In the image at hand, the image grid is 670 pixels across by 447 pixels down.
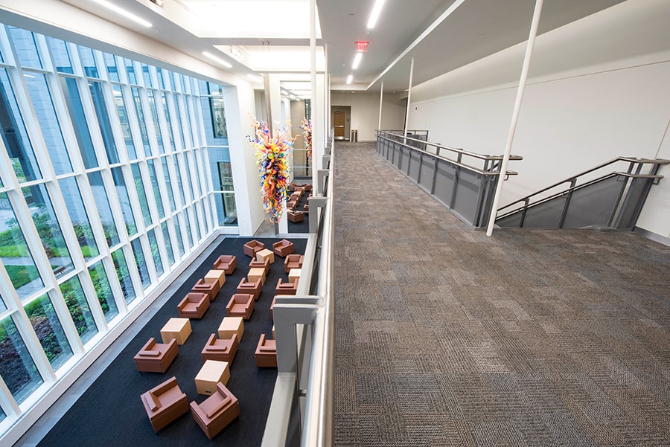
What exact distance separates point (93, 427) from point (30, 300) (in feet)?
6.83

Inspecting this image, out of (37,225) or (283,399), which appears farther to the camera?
(37,225)

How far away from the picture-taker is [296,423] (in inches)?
30.1

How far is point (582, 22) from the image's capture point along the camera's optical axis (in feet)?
16.2

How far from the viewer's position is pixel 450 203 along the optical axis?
473 centimetres

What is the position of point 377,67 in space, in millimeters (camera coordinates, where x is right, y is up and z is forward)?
(1570, 5735, 10500)

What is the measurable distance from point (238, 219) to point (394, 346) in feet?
32.8

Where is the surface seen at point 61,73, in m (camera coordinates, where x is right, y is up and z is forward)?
(-4.70, 2.58, 4.91)

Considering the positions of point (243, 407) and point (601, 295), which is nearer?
point (601, 295)

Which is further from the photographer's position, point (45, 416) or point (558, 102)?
point (558, 102)

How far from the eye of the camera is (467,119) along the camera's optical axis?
9289 millimetres

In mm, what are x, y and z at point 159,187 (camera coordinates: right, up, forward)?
(-4881, 995, 7969)

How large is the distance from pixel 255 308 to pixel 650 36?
816 centimetres

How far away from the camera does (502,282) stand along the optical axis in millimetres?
2709

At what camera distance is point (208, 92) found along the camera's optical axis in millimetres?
10305

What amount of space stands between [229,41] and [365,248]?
5063 millimetres

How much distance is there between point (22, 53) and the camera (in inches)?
172

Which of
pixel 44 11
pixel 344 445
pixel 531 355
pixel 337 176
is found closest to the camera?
pixel 344 445

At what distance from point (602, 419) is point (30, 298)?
21.5 feet

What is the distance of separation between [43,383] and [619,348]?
7.13m

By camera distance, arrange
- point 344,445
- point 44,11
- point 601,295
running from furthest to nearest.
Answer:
point 44,11
point 601,295
point 344,445

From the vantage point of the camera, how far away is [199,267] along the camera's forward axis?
29.6ft

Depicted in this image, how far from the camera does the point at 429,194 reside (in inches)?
223
